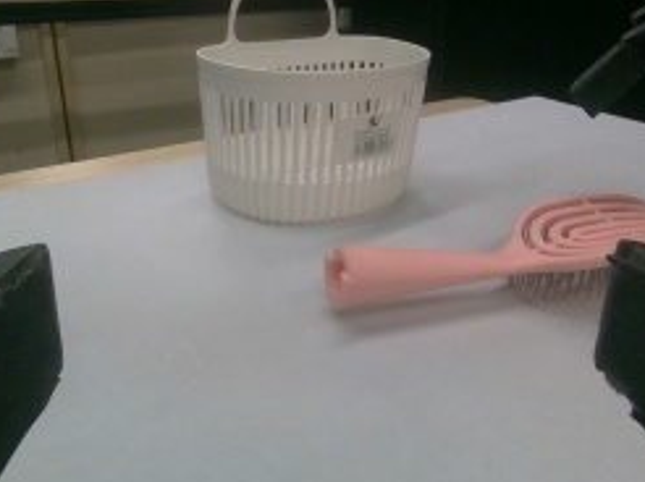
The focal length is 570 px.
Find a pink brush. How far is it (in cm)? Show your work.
Position in the image: (570, 231)
Edge pixels: (526, 213), (539, 293)
Size in the image = sqrt((539 - 526)^2 + (293 - 213)^2) = 81 px
Physical size ≈ 4.4 cm
Depth = focal length * physical size / size in the image = 570 * 4.4 / 81 = 31.0 cm
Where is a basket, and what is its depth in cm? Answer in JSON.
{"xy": [310, 100], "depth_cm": 32.6}
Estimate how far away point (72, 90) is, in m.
1.46
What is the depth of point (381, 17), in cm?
141.5
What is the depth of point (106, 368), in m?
0.25
